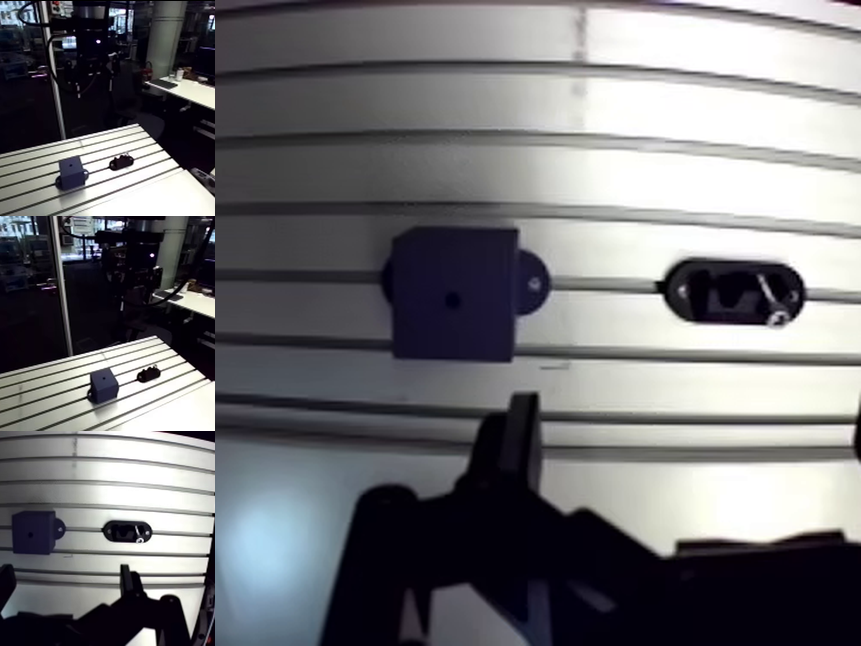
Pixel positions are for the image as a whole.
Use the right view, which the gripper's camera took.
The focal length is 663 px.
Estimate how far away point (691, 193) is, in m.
0.450
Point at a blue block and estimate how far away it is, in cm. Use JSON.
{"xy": [421, 323], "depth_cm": 39.3}
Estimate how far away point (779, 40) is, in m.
0.425
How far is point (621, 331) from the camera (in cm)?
47.2
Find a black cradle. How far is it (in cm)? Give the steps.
Location: (708, 288)
Endpoints: (658, 288), (806, 295)
Size in the image = √((806 − 658)² + (295 − 288)²) = 148 px
Real size ≈ 10.8 cm
Distance from the camera = focal length × real size ÷ size in the image = 663 × 10.8 ÷ 148 = 48.4 cm
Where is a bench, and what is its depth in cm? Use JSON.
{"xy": [292, 162], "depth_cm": 42.9}
